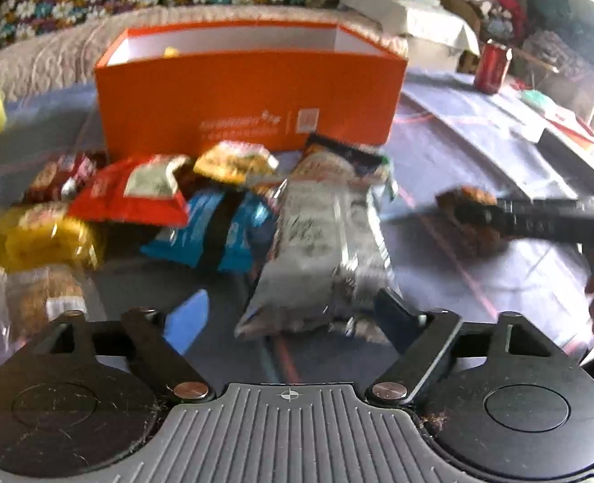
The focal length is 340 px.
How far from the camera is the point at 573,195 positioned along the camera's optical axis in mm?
341

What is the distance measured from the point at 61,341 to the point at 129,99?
222 millimetres

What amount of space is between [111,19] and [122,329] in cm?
123.5

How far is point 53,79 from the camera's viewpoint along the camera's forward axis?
61.0 centimetres

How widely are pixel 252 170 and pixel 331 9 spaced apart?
4.093 ft

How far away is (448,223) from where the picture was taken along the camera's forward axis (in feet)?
0.892

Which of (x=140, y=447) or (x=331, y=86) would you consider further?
(x=331, y=86)

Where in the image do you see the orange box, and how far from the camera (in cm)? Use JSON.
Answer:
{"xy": [249, 96], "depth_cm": 26.3}

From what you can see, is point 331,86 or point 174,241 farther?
point 331,86

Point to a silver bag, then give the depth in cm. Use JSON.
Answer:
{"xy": [323, 247], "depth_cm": 16.7}

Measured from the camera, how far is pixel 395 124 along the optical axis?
398 mm

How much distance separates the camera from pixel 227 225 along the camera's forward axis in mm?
210

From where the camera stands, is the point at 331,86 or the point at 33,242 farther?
the point at 331,86

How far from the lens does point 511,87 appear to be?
1.078 meters

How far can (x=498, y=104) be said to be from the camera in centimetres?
55.4

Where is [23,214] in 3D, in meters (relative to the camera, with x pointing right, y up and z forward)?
(-0.198, 0.014, 0.184)

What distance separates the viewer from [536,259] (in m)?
0.251

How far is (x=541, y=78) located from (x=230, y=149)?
1.643 metres

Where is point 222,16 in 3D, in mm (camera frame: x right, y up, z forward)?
(-232, 686, 848)
